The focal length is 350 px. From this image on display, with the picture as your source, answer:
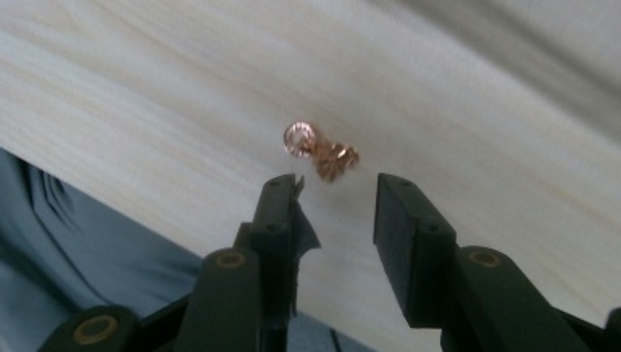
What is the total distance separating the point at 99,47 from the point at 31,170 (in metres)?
0.149

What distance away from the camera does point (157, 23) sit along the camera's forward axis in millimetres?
118

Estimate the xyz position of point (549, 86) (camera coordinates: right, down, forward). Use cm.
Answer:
(7.6, -2.9, 11.3)

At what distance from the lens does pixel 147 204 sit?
14.2 centimetres

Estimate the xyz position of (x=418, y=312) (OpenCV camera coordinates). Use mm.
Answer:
(23, 29, 75)

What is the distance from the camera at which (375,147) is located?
125 millimetres

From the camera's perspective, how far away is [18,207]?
21.7 cm

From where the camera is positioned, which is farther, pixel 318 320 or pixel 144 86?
pixel 318 320

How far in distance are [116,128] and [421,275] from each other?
120 millimetres

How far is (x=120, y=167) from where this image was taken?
0.137 metres

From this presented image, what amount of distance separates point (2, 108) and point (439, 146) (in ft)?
0.542

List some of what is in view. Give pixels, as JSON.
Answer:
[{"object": "small copper ring terminal", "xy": [320, 149]}]

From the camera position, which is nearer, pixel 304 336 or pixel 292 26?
pixel 292 26

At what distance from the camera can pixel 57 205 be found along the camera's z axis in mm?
204

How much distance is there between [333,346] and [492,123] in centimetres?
11.6

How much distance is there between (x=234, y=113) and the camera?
0.126 m

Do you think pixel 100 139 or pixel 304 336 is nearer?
pixel 100 139

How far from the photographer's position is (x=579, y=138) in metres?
0.117
